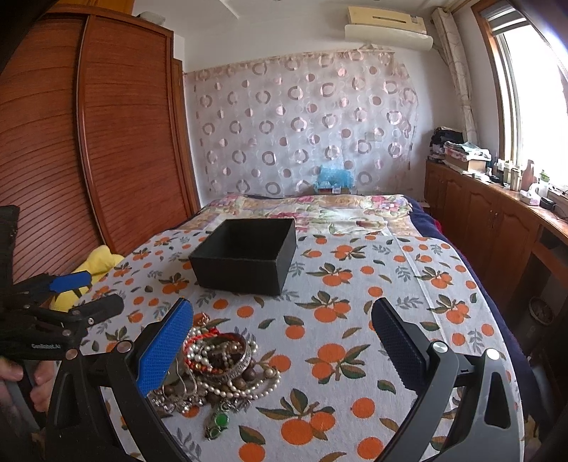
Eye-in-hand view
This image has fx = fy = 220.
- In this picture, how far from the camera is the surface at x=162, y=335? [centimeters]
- 7.4 cm
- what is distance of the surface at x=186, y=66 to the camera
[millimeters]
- 1718 mm
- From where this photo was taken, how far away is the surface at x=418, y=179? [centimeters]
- 186.3 cm
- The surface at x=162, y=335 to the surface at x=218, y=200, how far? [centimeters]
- 155.9 cm
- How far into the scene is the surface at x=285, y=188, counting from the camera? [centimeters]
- 221.4 cm
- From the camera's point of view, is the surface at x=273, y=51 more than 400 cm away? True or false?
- false
